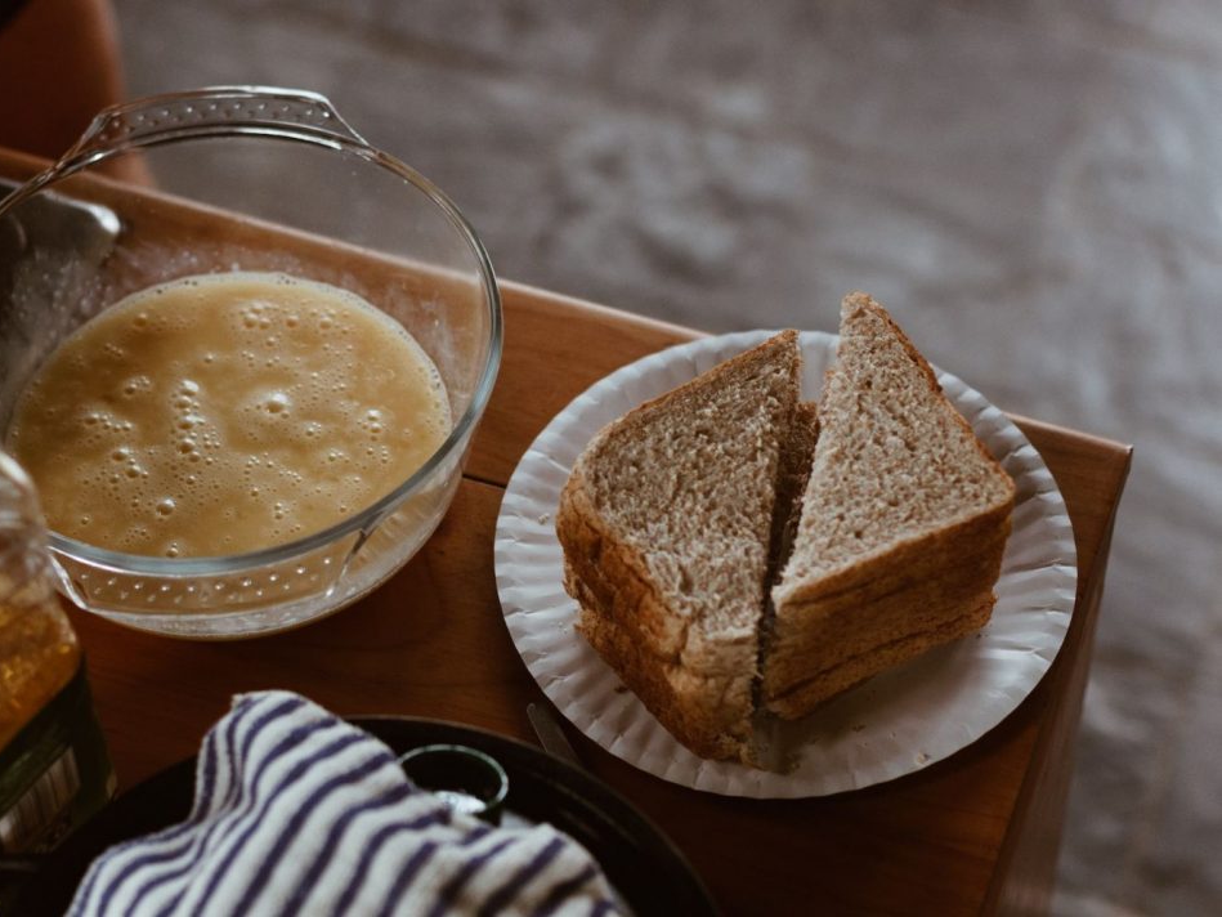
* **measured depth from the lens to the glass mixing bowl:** 1038mm
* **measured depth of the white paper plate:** 903mm
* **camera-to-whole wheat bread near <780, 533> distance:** 955mm
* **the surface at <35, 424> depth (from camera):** 955mm
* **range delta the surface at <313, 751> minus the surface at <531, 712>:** -145mm
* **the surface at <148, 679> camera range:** 929mm
